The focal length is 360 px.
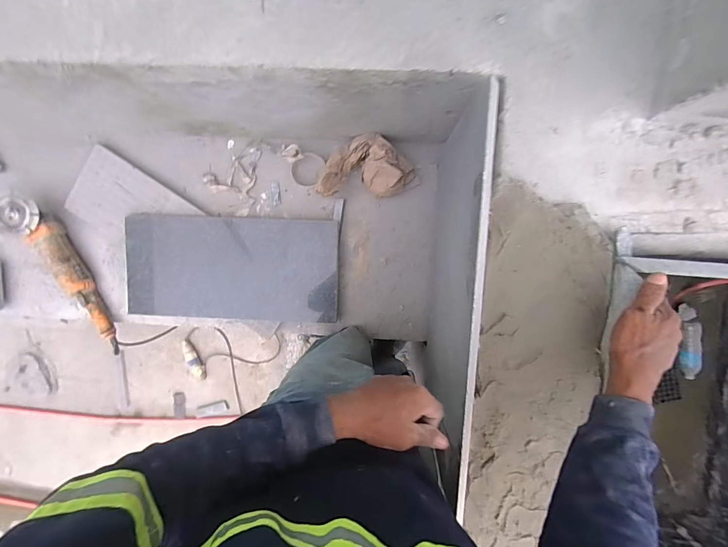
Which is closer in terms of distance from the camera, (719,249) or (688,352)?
(719,249)

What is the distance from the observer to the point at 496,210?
1.570ft

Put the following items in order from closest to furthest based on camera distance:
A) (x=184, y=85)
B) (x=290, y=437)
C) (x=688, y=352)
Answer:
1. (x=290, y=437)
2. (x=184, y=85)
3. (x=688, y=352)

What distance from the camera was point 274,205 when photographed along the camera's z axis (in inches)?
34.47

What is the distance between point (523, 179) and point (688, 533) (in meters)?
1.939

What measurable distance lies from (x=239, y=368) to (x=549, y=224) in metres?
1.592

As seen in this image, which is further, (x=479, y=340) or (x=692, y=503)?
(x=692, y=503)

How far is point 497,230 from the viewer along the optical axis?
48.1cm

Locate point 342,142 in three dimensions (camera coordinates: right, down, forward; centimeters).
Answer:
(-4.7, -29.4, 81.1)

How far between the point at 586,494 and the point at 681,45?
524 mm

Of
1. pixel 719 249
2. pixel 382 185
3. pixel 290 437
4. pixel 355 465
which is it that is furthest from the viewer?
pixel 382 185

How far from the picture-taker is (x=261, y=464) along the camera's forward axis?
343 mm

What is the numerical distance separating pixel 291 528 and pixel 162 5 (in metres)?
0.655

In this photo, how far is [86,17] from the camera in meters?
0.516

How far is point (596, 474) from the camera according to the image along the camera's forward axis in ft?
1.199

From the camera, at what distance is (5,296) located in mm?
929

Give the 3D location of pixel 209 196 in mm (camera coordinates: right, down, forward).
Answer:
(-373, -186, 875)

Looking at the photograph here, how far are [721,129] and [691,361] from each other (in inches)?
59.10

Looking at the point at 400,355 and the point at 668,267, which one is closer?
the point at 668,267

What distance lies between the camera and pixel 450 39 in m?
0.486

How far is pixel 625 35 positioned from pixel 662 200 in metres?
0.220

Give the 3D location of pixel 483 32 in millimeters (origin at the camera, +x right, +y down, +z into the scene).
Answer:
(159, -320, 481)

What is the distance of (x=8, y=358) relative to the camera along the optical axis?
179.2 cm
